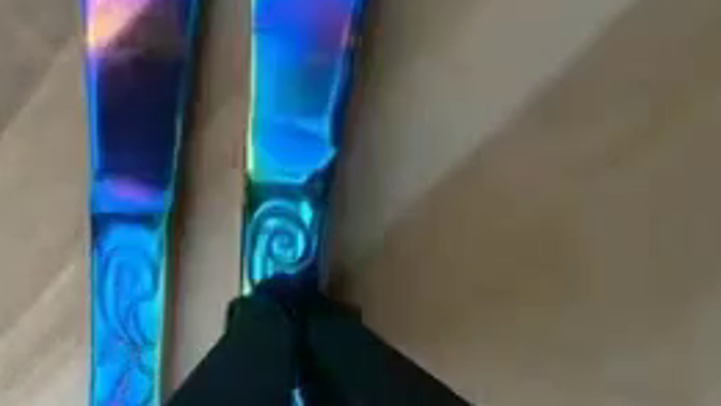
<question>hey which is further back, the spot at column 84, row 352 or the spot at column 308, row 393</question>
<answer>the spot at column 84, row 352</answer>
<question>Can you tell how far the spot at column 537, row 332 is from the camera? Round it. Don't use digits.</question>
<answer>eleven centimetres</answer>
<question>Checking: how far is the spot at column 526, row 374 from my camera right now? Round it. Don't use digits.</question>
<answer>eleven centimetres</answer>
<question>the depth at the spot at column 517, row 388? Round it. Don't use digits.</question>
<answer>eleven centimetres</answer>
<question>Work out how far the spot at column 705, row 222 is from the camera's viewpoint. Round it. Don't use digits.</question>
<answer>ten centimetres</answer>
